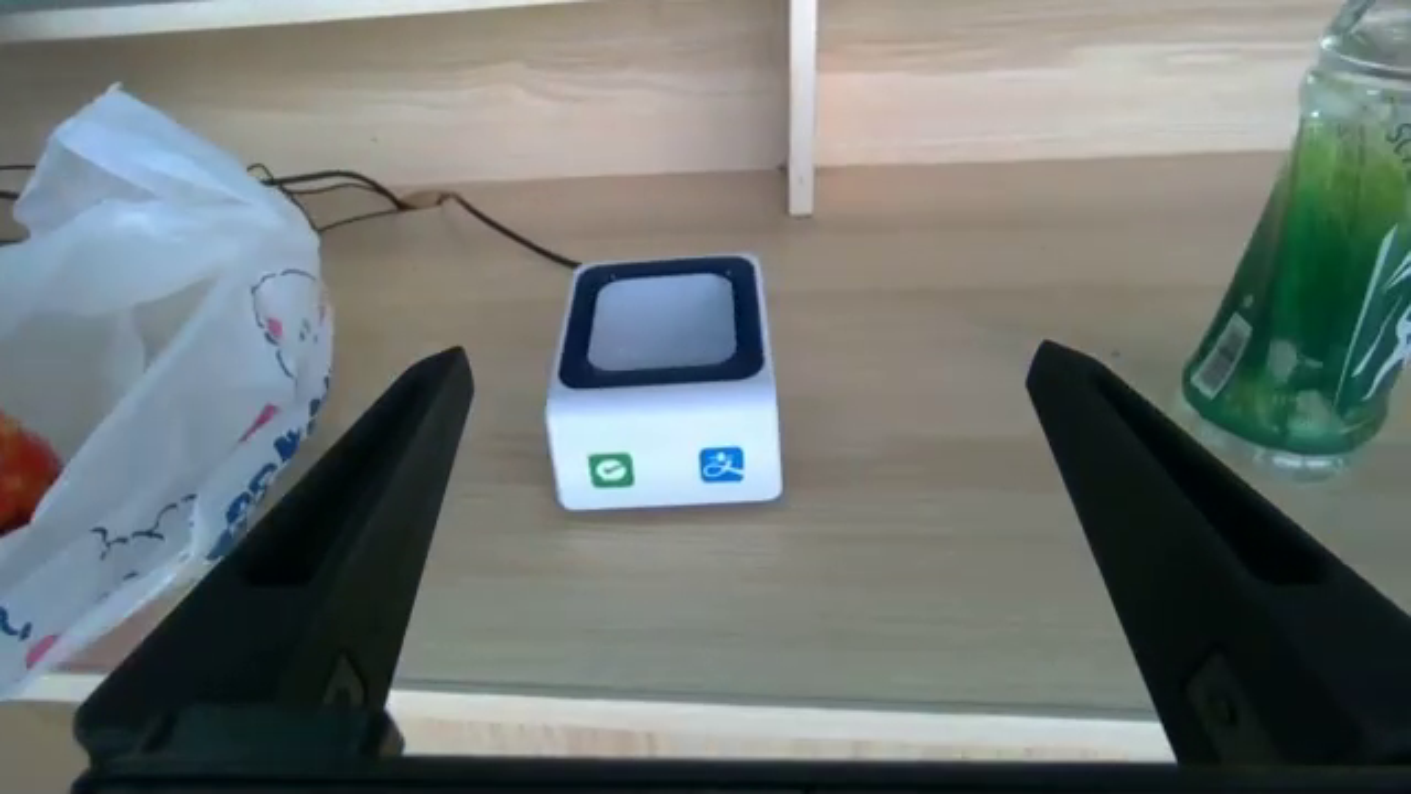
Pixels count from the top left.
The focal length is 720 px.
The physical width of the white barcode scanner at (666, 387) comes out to 9 centimeters.
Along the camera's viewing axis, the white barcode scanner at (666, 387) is 29 centimeters out.
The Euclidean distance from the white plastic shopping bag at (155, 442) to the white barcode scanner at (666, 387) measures 21 centimeters.
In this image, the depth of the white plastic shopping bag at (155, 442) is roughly 29 centimeters.
